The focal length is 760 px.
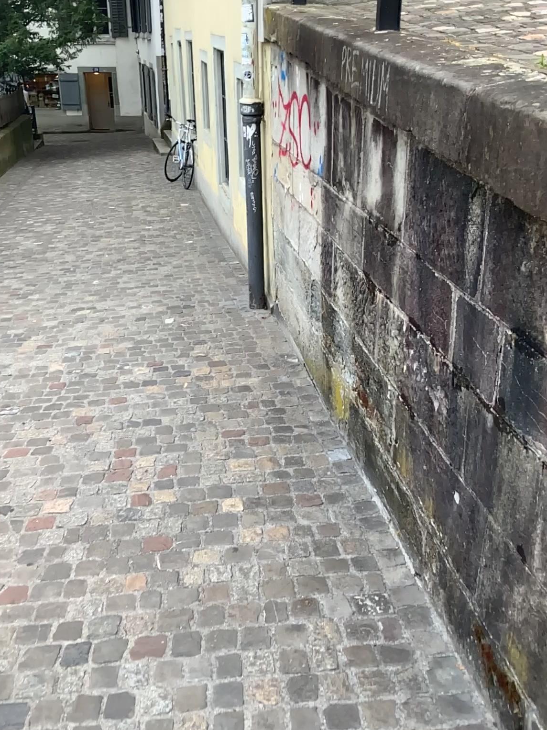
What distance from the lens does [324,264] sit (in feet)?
11.2

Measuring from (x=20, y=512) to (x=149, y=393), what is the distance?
44.6 inches

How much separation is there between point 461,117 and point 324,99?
1694 millimetres

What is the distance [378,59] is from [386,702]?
5.73ft

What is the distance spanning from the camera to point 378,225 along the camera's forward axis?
8.25 feet

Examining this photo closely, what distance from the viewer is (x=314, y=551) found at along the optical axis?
259 cm

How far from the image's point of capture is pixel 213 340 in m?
4.63

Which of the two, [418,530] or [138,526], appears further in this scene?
[138,526]

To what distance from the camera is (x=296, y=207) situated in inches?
160

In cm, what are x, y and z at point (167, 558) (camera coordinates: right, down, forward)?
(-36, 65, 258)

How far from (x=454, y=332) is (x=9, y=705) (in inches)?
58.7

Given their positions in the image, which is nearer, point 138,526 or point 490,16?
point 138,526

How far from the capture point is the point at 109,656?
2.16m

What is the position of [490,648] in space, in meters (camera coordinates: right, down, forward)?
(0.52, 0.68, 1.87)

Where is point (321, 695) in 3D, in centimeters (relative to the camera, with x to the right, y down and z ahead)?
(12, 85, 199)

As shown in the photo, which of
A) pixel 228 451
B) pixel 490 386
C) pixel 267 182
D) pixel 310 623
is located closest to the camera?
pixel 490 386

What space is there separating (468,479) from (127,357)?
9.26ft

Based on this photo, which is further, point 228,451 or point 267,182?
point 267,182

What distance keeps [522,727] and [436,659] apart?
38cm

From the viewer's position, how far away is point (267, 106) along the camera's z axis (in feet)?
14.4

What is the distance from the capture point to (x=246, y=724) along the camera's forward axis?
1.91 meters

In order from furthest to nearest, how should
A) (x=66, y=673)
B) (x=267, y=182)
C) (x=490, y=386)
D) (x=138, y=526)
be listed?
1. (x=267, y=182)
2. (x=138, y=526)
3. (x=66, y=673)
4. (x=490, y=386)

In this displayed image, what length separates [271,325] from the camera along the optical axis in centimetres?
485
